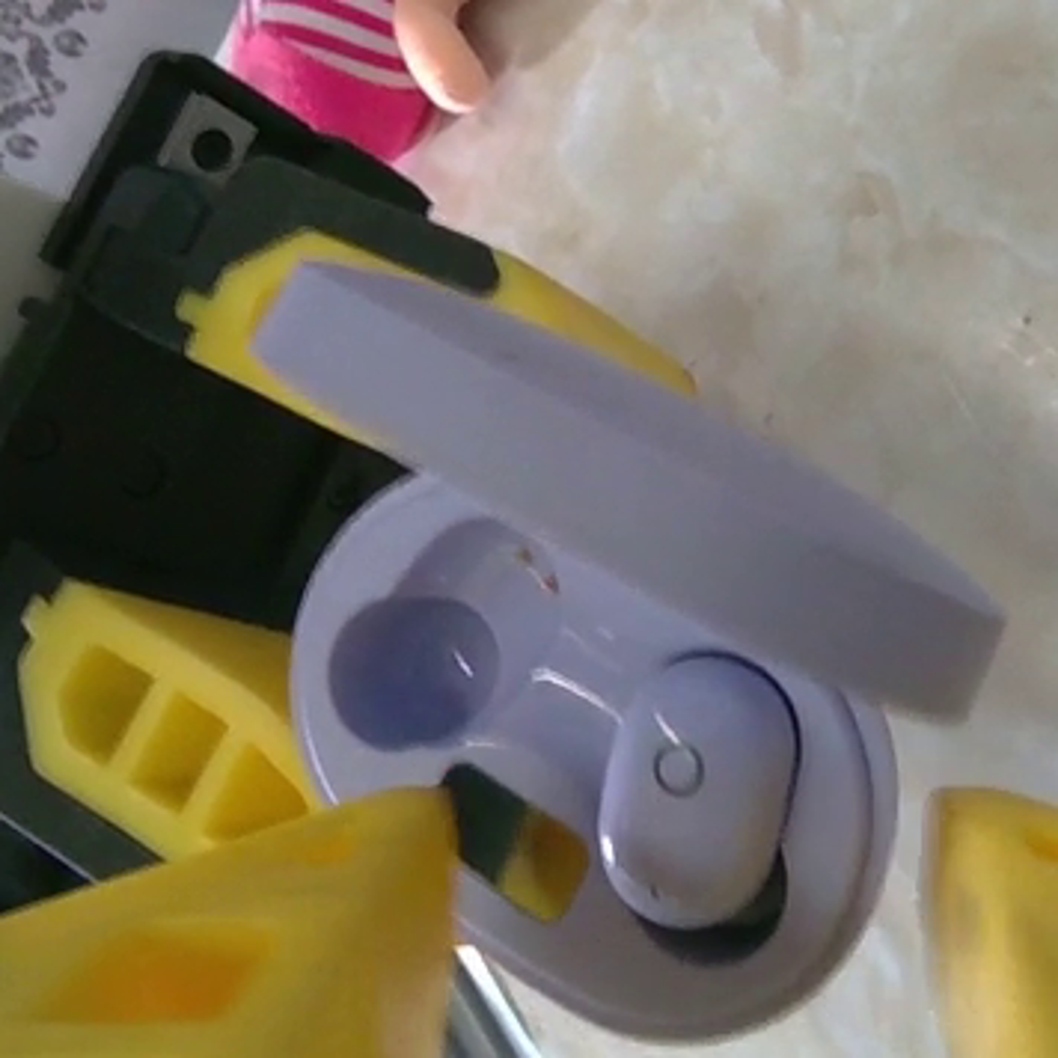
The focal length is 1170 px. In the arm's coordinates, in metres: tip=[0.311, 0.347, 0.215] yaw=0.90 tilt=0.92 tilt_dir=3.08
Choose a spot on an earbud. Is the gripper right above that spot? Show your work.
Earbud: pixel (699, 797)
Where the gripper would land: (692, 846)
Offset right in the picture ≈ 0.002 m
Offset up in the picture ≈ 0.004 m
Picture right, in the arm's axes = (cos(yaw), sin(yaw)) = (cos(0.90), sin(0.90)) = (0.622, 0.783)
Picture up, in the arm's axes = (-sin(yaw), cos(yaw)) = (-0.783, 0.622)
Move = offset right × picture right + offset up × picture up = 0.002 × (0.622, 0.783) + 0.004 × (-0.783, 0.622) = (-0.002, 0.004) m
New position = tip + move = (0.311, 0.347) + (-0.002, 0.004) = (0.309, 0.351) m
Distance to move = √((-0.002)² + 0.004²) = 0.004 m
Lined up (within 0.02 m)? 0.004 < 0.02, so yes
